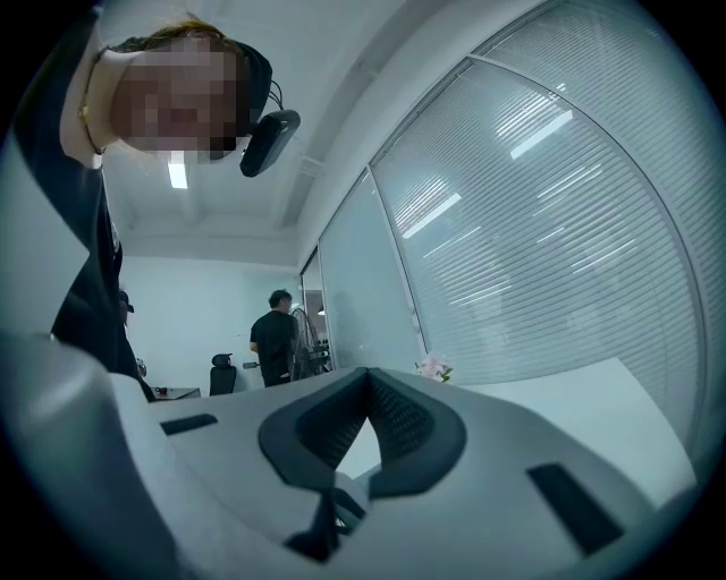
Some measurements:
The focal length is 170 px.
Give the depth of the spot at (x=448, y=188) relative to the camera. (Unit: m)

0.687 m.

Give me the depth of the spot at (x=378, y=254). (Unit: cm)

109.1 cm.

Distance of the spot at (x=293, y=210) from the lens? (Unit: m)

2.779 m.

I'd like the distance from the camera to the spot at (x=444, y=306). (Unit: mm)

713 mm.

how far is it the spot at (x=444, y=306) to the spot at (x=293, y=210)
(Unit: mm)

3010 mm.

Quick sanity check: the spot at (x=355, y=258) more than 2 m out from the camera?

Nope.

